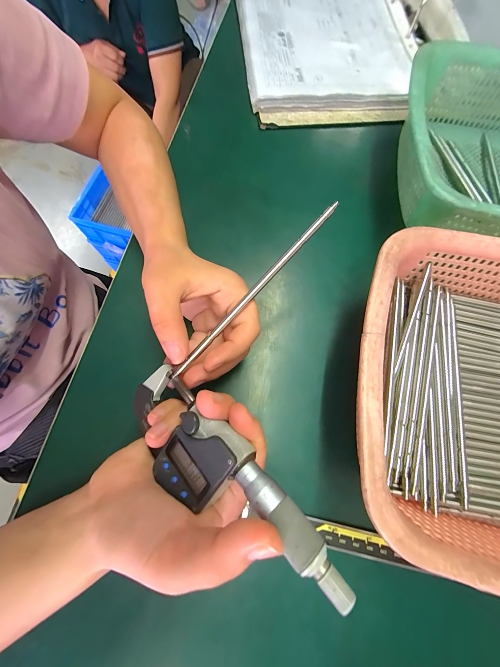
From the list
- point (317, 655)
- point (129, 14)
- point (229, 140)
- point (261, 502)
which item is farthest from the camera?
point (129, 14)

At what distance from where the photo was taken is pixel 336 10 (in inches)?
14.54

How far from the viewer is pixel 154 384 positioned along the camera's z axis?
0.604 feet

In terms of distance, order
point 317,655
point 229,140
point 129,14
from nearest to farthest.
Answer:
point 317,655
point 229,140
point 129,14

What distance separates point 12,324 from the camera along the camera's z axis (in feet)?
0.709

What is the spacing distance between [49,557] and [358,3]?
68.1cm

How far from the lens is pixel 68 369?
300 millimetres

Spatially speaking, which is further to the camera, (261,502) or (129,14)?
(129,14)

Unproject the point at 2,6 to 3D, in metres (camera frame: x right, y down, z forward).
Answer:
(-0.146, -0.194, 0.151)

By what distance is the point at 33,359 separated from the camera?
0.891 ft

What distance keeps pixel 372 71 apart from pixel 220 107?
204 millimetres

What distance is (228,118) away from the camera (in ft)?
1.087

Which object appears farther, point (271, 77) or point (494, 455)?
point (271, 77)

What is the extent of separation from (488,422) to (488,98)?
0.355 meters

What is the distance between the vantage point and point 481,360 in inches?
9.25

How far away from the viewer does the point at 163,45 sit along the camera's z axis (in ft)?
2.201

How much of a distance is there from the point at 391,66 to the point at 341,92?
0.289 feet

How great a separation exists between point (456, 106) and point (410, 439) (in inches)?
15.04

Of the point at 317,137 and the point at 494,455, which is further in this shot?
the point at 317,137

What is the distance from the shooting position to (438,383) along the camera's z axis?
0.703 feet

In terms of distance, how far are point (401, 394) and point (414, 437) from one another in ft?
0.102

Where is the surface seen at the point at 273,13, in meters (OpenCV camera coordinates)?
(0.033, -0.448, 0.364)

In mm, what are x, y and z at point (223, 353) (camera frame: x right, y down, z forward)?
(-17, 13, 171)
